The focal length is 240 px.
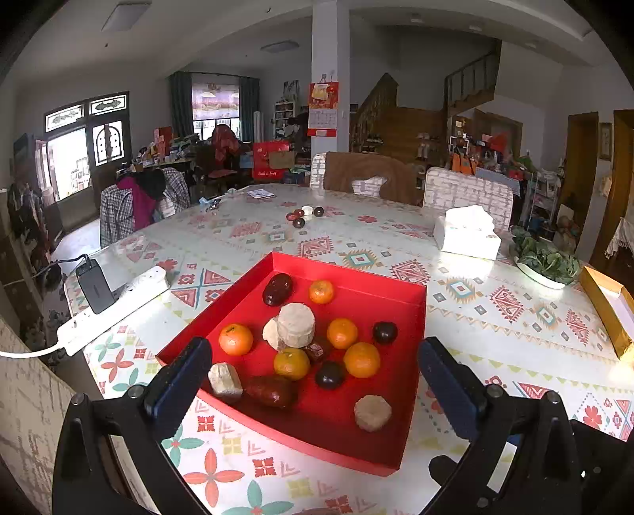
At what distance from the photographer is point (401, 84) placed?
11.221 ft

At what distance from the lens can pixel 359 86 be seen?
146.49 inches

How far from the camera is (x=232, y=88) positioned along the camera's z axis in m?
4.549

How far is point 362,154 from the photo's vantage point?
941mm

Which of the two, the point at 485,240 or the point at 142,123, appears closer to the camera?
the point at 485,240

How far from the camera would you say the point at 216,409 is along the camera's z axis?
17.9 cm

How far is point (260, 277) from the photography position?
35.0 centimetres

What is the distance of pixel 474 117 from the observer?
3.038 meters

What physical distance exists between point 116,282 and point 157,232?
235 millimetres

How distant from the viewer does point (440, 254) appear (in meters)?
0.446

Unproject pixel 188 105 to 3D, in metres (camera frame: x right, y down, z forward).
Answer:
(-2.717, -3.435, 3.820)

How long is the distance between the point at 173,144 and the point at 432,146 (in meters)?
3.992

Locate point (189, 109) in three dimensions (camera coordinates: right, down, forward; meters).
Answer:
(-2.699, -3.369, 3.900)

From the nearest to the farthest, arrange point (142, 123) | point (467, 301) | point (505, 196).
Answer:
point (467, 301)
point (505, 196)
point (142, 123)

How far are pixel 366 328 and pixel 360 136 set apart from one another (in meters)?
3.705

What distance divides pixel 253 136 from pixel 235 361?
21.850 ft

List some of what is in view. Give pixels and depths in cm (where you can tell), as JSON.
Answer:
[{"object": "tissue box", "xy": [468, 234], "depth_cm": 41.9}, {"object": "yellow box", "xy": [610, 312]}, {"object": "red tray", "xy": [412, 329], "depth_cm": 27.3}, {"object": "charger", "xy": [106, 305]}]

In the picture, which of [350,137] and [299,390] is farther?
[350,137]
